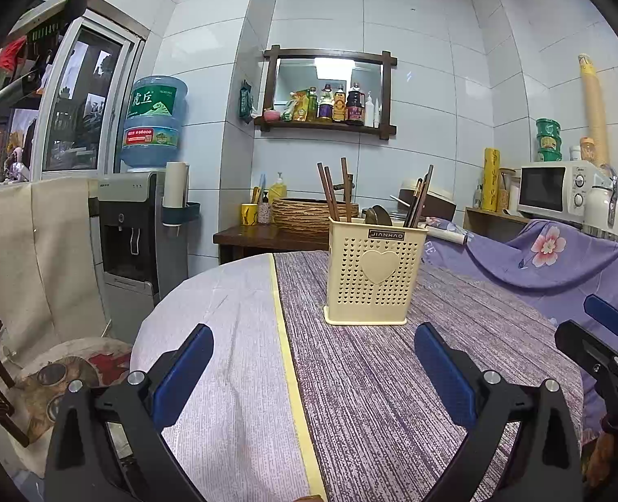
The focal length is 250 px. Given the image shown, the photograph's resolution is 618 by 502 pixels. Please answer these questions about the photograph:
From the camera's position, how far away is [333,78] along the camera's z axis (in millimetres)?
1192

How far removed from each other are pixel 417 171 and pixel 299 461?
1.422 meters

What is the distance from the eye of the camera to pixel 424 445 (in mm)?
150

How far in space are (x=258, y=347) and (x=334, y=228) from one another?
183mm

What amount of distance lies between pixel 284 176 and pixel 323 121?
371 mm

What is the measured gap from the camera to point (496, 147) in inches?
44.83

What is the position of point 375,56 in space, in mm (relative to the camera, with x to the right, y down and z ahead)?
(379, -1119, 1081)

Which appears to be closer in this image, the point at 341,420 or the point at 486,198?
the point at 341,420

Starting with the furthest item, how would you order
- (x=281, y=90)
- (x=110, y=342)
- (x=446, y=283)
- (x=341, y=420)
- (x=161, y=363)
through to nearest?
1. (x=281, y=90)
2. (x=446, y=283)
3. (x=110, y=342)
4. (x=341, y=420)
5. (x=161, y=363)

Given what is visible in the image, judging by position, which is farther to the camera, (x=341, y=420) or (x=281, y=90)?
(x=281, y=90)

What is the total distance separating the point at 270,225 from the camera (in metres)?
1.216

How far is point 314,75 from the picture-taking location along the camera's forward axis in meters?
1.195

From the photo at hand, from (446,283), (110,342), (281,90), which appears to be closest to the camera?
(110,342)

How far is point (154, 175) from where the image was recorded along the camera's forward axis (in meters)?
0.732

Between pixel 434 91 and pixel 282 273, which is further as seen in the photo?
pixel 434 91

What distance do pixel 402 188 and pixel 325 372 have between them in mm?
1103

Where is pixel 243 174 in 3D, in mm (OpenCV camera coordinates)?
(-339, -398, 1230)

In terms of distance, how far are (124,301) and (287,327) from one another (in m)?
0.896

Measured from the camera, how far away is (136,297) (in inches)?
32.34

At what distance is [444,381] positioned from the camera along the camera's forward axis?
2.95 inches

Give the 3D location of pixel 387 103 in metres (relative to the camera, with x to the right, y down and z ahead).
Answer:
(0.431, -0.816, 1.161)

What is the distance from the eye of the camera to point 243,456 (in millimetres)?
141

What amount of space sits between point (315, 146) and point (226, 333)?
119.6 cm
